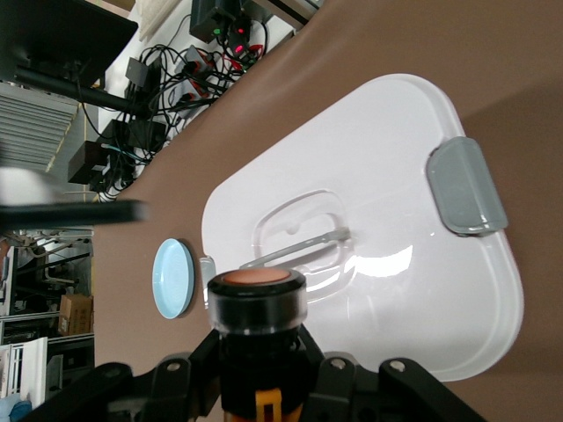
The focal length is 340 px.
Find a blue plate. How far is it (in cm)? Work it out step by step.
Location: (172, 268)
Edge pixels: (173, 239), (173, 317)
Size in the image = 317 - 239 = 78 px
Actual size ≈ 18.4 cm
Distance = focal length × actual size / size in the image = 340 × 18.4 / 78 = 80.2 cm
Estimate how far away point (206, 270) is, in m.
0.437
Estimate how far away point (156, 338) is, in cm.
87.1
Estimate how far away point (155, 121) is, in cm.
100.4
